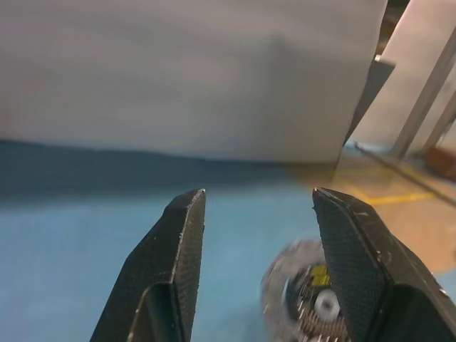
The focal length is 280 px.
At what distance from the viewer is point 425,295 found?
0.057 meters

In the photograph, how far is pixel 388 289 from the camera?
0.059m

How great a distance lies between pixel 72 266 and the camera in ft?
0.904

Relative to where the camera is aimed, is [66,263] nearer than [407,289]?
No

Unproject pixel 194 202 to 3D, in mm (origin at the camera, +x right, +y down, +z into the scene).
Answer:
(-10, 8, 86)

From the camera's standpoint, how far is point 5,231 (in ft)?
0.989

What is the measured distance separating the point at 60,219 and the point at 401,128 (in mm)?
936

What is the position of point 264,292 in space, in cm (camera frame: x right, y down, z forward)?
(2.7, 9.1, 21.8)

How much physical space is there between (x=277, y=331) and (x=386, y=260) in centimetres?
16.9

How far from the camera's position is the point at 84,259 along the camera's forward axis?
0.938 ft

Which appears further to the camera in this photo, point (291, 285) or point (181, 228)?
point (291, 285)

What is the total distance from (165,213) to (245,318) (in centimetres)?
21.9

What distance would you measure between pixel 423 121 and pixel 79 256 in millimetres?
963

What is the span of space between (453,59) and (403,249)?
1.032 m

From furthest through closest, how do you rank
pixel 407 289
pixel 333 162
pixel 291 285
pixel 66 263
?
pixel 333 162, pixel 66 263, pixel 291 285, pixel 407 289

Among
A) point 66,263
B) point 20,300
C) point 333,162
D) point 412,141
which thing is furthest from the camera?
point 412,141

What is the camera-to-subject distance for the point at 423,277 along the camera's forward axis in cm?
6.1

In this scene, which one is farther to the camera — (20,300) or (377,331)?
(20,300)

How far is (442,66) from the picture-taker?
2.707ft

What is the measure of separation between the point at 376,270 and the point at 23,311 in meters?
0.273

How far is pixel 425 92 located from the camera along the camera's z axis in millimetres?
838

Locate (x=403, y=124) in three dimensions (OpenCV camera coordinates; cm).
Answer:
(54.3, -16.3, 86.1)

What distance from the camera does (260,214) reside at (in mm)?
431
